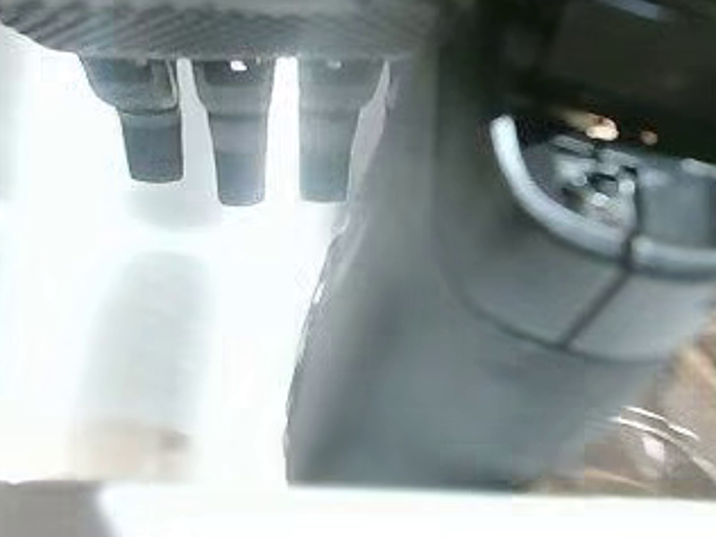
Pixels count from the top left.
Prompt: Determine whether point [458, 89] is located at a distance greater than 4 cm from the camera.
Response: Yes

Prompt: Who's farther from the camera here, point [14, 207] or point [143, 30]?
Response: point [14, 207]

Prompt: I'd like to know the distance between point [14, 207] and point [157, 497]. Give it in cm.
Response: 33.9

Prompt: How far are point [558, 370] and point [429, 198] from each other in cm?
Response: 2.2

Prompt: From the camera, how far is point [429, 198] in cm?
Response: 6.6

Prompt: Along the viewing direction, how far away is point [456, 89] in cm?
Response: 6.3

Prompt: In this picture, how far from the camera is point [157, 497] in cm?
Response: 6.1

